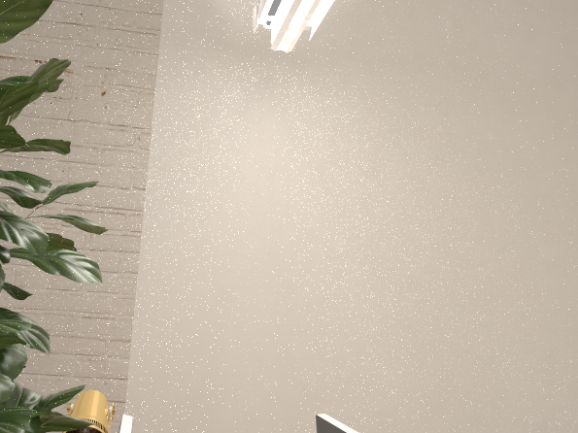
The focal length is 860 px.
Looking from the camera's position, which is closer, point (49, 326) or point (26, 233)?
point (26, 233)

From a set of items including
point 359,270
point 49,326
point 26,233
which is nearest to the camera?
point 26,233

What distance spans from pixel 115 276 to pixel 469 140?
1468mm

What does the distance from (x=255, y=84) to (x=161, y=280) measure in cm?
82

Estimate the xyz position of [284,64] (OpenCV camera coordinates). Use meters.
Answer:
(-0.02, -0.58, 3.31)

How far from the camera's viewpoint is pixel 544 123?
11.4 feet

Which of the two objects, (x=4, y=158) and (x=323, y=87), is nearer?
(x=4, y=158)

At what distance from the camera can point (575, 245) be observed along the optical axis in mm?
3431

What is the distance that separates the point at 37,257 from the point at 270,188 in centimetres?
227

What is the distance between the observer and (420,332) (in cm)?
329

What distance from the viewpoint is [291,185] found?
3264mm

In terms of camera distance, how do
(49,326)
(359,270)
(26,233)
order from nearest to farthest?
(26,233)
(49,326)
(359,270)

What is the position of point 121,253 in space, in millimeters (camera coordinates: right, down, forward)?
(-606, 136, 3130)

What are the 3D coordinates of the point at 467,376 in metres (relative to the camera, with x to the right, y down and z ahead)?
(0.69, 0.61, 3.30)

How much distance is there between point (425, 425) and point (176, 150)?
55.0 inches

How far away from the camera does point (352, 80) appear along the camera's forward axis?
3.35m

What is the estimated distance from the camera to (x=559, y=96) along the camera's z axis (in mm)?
3490

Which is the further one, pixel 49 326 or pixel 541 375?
pixel 541 375

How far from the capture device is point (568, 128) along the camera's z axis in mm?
3482

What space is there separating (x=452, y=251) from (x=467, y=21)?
0.93 metres

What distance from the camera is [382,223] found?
10.8 ft

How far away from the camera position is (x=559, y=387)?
132 inches

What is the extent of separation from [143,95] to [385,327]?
126cm
